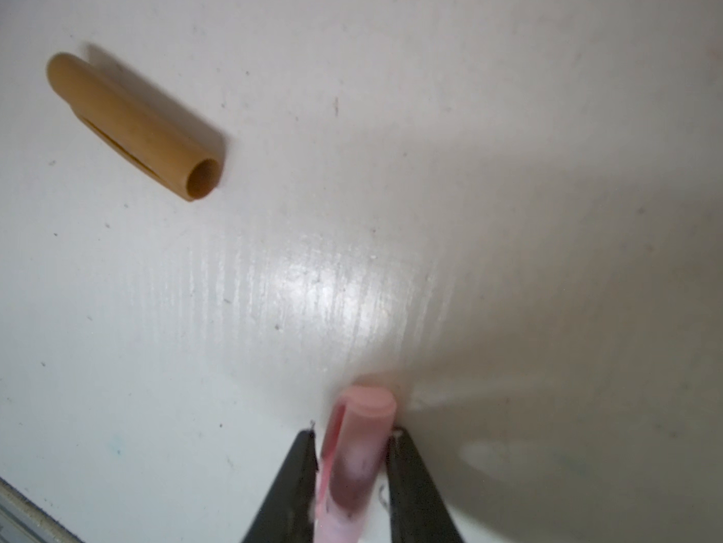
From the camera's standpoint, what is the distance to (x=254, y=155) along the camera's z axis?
0.090 meters

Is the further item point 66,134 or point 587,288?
point 66,134

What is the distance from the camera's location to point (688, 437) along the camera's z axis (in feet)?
0.250

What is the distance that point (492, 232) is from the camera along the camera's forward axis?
7.7 cm

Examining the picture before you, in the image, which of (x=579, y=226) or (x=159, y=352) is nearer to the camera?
(x=579, y=226)

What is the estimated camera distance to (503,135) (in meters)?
0.071

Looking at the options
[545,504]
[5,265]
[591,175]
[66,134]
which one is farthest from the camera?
[5,265]

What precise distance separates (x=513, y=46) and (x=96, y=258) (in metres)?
0.142

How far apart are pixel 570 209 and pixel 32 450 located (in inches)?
10.26

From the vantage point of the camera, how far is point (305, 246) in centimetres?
9.3

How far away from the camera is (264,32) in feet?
0.263

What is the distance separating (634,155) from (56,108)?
163mm

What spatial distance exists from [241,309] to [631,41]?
0.354 feet

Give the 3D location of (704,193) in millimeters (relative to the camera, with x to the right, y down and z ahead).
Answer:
(62, -13, 64)

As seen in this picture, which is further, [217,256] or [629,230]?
[217,256]

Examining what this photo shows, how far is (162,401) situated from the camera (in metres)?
0.129

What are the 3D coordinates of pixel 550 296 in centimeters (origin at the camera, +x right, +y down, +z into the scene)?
(4.1, 0.5, 7.7)

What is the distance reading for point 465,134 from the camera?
73mm

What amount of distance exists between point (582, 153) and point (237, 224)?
85mm

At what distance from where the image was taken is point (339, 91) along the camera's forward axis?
7.8cm

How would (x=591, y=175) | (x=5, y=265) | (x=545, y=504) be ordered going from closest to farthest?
(x=591, y=175) → (x=545, y=504) → (x=5, y=265)

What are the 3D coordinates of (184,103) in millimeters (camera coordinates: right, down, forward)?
(-50, -44, 93)

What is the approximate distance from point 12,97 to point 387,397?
0.529 feet
